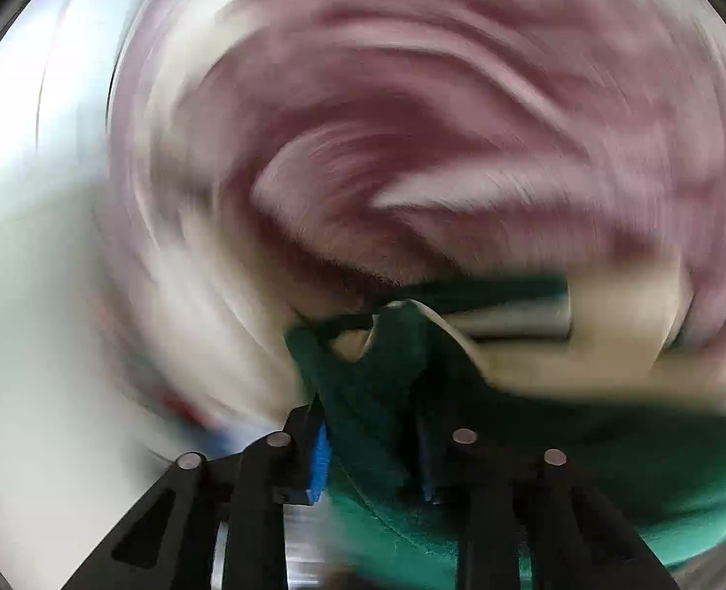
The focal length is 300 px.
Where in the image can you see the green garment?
(366, 376)

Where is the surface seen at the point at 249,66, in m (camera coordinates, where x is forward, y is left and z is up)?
(0.165, 0.085, 0.170)

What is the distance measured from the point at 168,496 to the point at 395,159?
171 mm

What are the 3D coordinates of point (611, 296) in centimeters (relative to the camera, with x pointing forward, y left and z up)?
(11.8, -12.9, 0.0)

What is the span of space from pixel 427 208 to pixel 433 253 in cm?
2.5

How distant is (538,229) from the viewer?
13.0 centimetres

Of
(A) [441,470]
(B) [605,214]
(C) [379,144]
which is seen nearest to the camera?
(A) [441,470]

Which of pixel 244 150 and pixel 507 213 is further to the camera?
pixel 244 150

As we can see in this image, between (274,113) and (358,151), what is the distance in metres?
0.07

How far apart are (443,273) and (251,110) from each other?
0.17 metres

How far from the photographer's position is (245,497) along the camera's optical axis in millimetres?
53

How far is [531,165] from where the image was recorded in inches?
4.74

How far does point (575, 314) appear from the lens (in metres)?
0.13

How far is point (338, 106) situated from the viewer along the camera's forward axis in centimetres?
15.2

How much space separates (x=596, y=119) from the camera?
9.3 centimetres

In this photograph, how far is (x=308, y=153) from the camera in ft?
0.56

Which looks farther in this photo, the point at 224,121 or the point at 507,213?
the point at 224,121

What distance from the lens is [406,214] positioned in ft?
0.52
